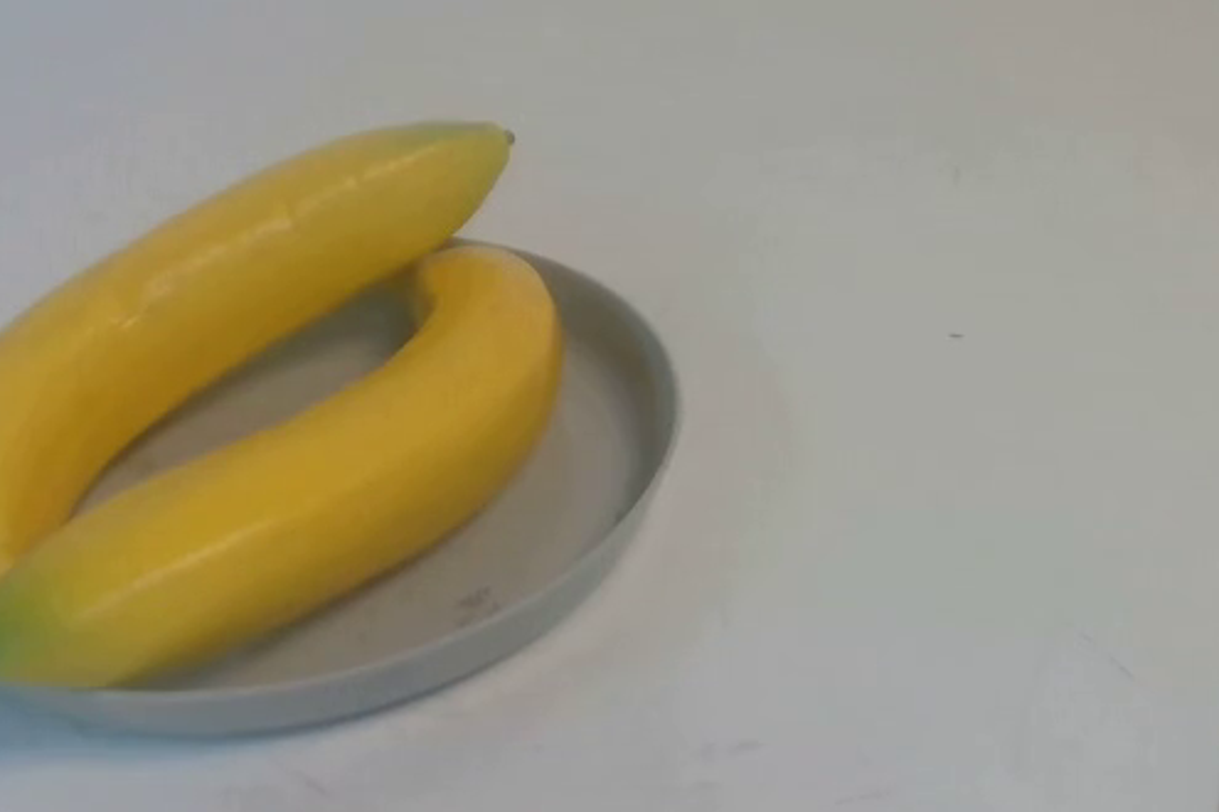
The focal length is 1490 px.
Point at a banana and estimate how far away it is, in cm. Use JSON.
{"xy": [200, 584], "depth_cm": 29.3}
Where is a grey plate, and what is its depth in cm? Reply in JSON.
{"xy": [437, 621], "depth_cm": 31.9}
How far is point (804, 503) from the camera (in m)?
0.35
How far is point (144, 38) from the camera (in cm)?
55.4
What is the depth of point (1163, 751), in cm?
29.4
